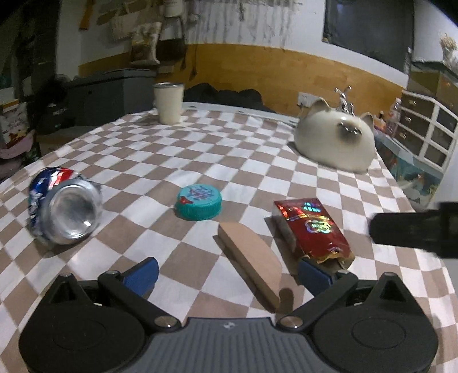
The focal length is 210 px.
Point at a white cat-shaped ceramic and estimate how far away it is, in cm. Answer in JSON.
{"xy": [335, 143], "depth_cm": 34.3}
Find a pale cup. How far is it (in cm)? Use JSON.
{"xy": [168, 103], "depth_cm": 46.9}
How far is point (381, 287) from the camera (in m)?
0.07
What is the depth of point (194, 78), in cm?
126.4
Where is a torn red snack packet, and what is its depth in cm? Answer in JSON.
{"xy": [312, 229], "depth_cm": 17.9}
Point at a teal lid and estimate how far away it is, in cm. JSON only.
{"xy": [199, 201], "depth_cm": 21.8}
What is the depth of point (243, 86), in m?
1.23
